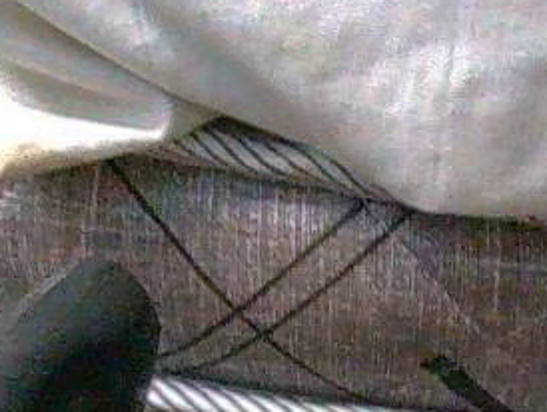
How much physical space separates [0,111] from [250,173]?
0.168 feet

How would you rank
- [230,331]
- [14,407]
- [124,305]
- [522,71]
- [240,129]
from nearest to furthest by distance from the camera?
[14,407] → [124,305] → [522,71] → [240,129] → [230,331]

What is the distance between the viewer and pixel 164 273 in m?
0.195

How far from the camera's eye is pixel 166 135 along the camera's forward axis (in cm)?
17.4

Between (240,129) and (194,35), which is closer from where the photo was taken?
(194,35)

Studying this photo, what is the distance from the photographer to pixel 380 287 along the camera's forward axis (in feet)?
0.613

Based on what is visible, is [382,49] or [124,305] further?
[382,49]

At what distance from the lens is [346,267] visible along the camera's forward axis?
0.185 meters

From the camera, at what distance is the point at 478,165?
5.90 inches

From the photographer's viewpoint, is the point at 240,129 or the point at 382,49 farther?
the point at 240,129

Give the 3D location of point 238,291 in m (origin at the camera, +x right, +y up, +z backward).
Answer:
(-0.008, -0.021, -0.195)

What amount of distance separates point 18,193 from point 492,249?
108 mm

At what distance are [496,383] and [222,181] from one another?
0.285ft

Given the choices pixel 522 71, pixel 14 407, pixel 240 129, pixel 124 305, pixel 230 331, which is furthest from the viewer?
pixel 230 331

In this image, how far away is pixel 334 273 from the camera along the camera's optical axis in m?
0.187

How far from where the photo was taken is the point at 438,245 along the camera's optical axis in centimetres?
18.0

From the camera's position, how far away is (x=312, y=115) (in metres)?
0.157

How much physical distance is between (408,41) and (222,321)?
91mm

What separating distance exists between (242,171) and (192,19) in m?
0.038

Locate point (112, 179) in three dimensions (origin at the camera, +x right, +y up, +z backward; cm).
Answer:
(-3.5, 0.6, -18.4)

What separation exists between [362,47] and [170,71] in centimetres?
4.2

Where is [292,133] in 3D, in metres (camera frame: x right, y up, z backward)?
(0.004, 0.015, -0.168)

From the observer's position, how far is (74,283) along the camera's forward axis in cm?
9.1
